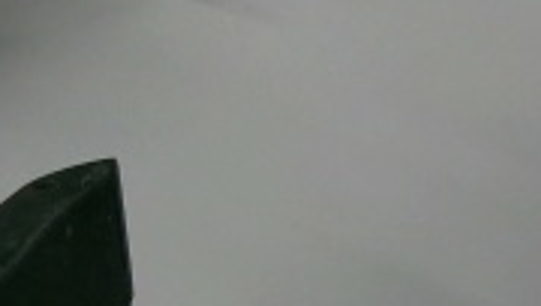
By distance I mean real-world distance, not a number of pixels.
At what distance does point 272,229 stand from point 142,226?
0.153ft

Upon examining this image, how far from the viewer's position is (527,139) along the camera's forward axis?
22.2 centimetres

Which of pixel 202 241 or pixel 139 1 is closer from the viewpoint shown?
pixel 202 241

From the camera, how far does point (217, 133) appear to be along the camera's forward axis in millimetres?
258

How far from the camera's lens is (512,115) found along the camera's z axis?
0.231 metres

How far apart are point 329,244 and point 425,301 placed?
1.47 inches

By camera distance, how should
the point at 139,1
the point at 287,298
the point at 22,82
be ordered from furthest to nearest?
the point at 139,1
the point at 22,82
the point at 287,298

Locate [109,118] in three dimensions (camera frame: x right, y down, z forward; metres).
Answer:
(-0.064, -0.014, 0.278)

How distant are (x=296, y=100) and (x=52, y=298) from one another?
189 millimetres

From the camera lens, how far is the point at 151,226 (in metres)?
0.235

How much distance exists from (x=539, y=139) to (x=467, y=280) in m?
0.063

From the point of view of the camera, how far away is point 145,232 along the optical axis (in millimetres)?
233

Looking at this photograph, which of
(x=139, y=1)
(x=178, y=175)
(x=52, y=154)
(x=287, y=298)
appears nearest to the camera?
(x=287, y=298)

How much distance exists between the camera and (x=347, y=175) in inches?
9.04

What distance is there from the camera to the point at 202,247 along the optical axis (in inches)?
8.81

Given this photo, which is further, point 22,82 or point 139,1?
point 139,1

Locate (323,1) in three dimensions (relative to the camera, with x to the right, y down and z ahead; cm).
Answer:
(2.5, -7.0, 30.0)

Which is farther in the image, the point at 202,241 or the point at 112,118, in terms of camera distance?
the point at 112,118

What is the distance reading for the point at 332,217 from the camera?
219 millimetres

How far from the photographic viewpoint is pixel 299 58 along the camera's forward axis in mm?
277

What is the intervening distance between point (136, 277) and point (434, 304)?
9.7 centimetres

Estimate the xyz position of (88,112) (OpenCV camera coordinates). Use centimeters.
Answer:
(-7.4, -1.7, 28.3)

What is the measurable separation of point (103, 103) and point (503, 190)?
168 millimetres
